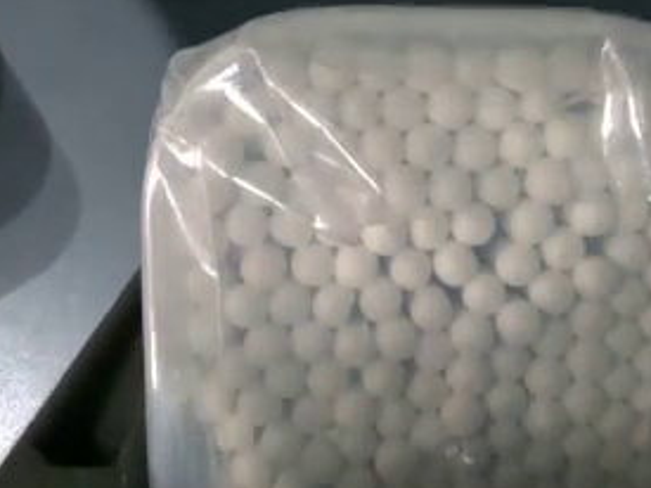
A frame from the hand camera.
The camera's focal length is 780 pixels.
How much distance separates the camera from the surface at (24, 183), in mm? 178
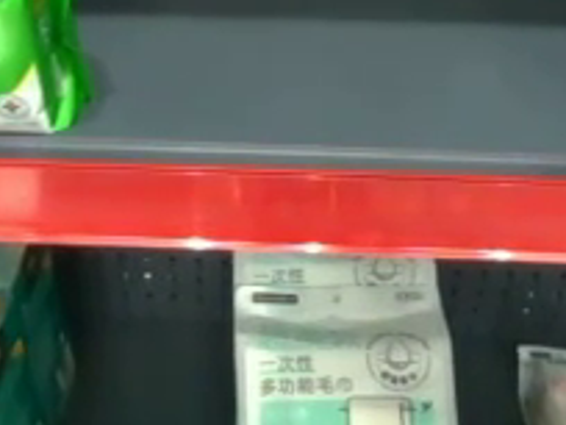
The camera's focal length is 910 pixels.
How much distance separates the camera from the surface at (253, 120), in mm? 441
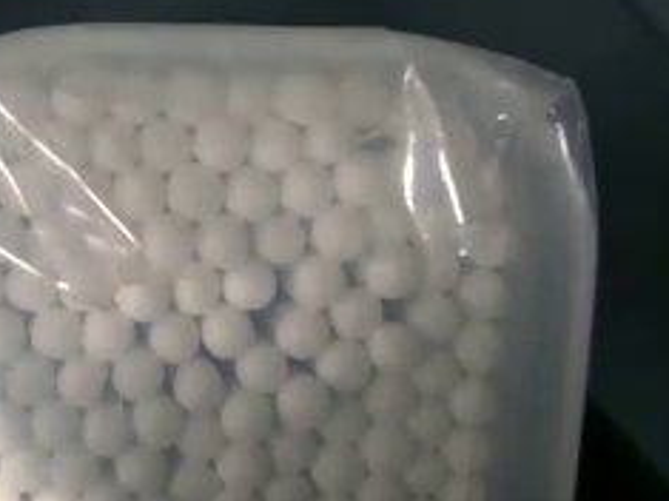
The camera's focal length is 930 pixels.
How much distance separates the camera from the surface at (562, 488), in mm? 91
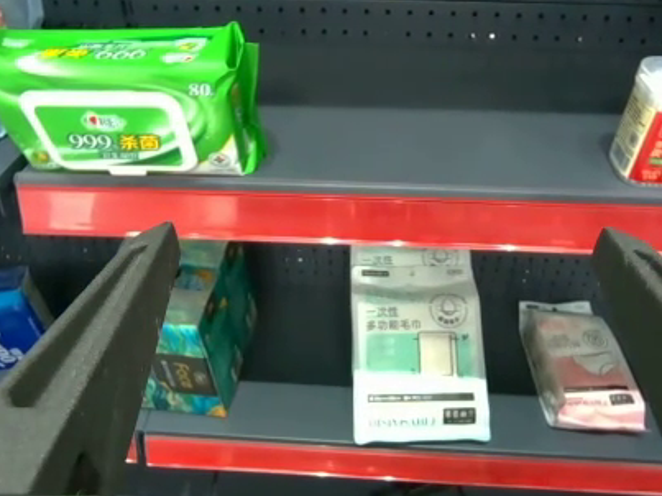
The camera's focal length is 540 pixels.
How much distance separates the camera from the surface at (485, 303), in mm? 849
